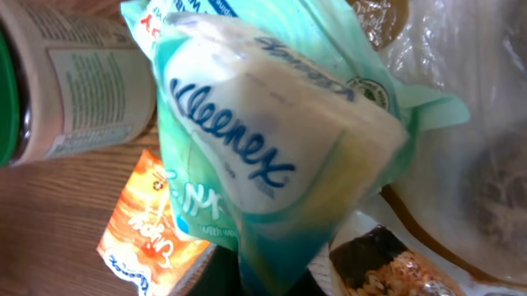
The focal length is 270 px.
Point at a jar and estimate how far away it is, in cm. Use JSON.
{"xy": [77, 86], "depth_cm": 10.0}
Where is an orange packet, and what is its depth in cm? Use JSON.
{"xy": [154, 259], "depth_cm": 12.4}
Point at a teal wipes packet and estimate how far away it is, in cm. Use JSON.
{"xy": [315, 25], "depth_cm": 7.8}
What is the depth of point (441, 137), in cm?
9.1
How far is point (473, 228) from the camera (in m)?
0.093
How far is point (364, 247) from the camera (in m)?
0.096
